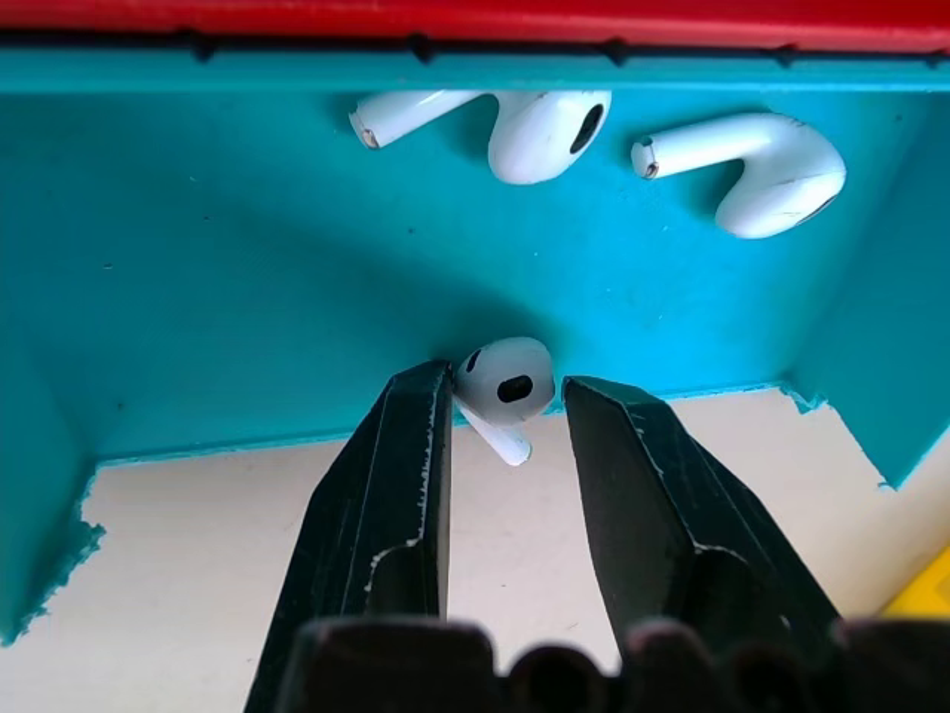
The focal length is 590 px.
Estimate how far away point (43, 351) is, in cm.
8.3
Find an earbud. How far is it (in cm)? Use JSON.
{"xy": [793, 174], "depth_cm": 8.0}
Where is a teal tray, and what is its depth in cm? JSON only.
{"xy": [223, 271], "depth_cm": 8.1}
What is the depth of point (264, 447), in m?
0.10
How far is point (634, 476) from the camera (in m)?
0.07
